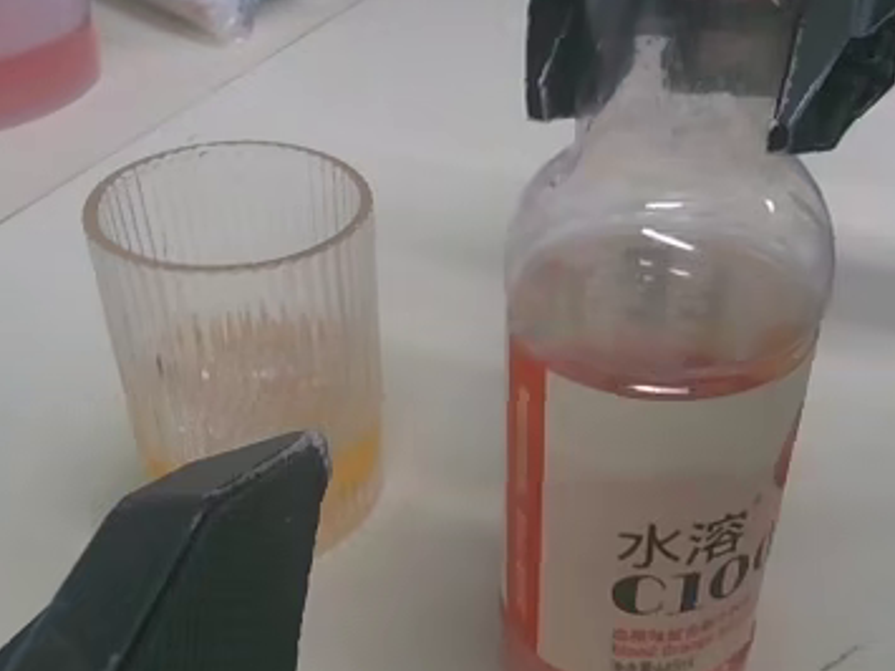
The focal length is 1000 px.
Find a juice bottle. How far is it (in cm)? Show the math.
Pixel: (666, 245)
Edges: (507, 259), (830, 270)
Span in the image = √((830 - 507)² + (270 - 259)²) = 323 px
True span ≈ 5.9 cm
Depth = focal length × true span / span in the image = 1000 × 5.9 / 323 = 18.3 cm
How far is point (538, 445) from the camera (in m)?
0.194
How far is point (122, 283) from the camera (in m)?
0.230
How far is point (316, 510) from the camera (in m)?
0.098
